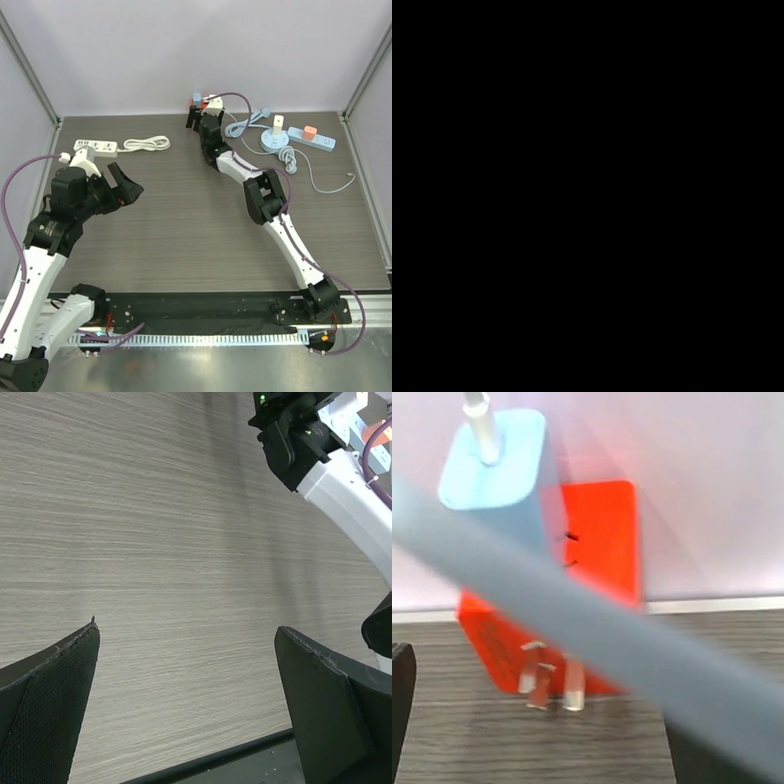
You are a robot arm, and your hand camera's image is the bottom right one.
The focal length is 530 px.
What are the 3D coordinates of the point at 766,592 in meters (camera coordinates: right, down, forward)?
(0.076, 0.002, 0.232)

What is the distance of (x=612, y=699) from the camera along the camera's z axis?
0.202 metres

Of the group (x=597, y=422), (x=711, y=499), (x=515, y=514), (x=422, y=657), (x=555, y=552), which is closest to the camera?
(x=515, y=514)

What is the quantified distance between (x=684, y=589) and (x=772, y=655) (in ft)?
0.158

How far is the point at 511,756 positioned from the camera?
192 mm

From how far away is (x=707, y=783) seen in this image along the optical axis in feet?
0.355

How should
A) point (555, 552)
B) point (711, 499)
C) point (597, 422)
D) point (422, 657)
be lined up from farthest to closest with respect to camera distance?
1. point (422, 657)
2. point (711, 499)
3. point (597, 422)
4. point (555, 552)

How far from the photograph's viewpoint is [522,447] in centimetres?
13.8

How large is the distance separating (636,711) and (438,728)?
0.078 meters

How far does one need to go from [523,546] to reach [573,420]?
6.1cm

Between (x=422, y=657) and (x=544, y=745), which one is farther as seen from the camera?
(x=422, y=657)

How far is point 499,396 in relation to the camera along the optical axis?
0.558ft

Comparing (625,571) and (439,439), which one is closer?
(625,571)

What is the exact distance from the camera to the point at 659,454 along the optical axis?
0.186 meters

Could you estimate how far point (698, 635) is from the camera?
0.214 meters

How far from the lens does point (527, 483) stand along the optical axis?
0.130m

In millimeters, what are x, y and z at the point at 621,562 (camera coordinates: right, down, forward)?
(10, -8, 165)

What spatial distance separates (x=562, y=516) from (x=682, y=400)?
0.172ft

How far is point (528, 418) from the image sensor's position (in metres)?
0.147

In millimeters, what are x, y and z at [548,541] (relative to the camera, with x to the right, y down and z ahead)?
(-11, -13, 145)

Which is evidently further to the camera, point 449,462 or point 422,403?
point 422,403

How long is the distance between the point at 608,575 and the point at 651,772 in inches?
2.86
